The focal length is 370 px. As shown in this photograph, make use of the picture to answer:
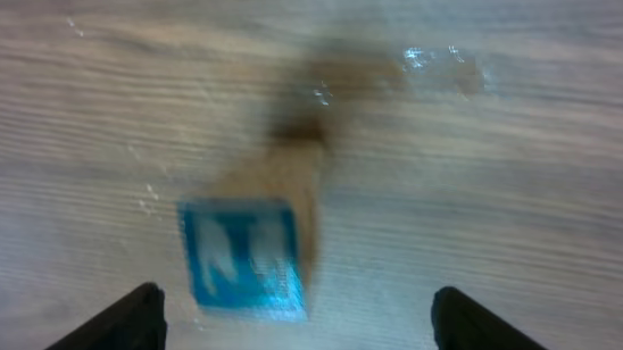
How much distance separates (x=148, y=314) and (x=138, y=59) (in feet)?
0.433

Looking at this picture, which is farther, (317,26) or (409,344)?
(409,344)

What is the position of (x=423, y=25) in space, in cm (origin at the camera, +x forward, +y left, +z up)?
(15.2, -4.6, 6.2)

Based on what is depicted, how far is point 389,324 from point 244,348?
0.271 ft

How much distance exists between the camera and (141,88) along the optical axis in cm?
17.7

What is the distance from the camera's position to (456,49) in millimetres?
152

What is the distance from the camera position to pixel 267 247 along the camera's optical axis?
8.7 centimetres

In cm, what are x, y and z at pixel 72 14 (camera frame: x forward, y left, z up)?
(17.2, 11.4, 7.7)

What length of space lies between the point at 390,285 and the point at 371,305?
0.015 meters

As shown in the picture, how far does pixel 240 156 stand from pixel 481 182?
0.368 ft

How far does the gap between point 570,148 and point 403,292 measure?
100mm

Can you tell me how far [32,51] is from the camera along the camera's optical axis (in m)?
0.180

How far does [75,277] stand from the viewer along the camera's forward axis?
21.4cm

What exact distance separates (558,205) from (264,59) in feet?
0.479

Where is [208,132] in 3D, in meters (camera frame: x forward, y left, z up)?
(0.178, 0.050, 0.021)

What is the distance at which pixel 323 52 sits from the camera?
0.526 feet

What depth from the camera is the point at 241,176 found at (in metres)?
0.181

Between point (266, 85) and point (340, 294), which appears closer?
point (266, 85)

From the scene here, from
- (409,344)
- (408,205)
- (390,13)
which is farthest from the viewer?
(409,344)

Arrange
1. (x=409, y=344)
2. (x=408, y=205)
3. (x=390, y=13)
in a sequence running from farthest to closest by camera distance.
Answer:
(x=409, y=344) → (x=408, y=205) → (x=390, y=13)

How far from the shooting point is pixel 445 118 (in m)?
0.160

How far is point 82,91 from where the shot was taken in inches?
7.16

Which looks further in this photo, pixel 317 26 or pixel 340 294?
pixel 340 294
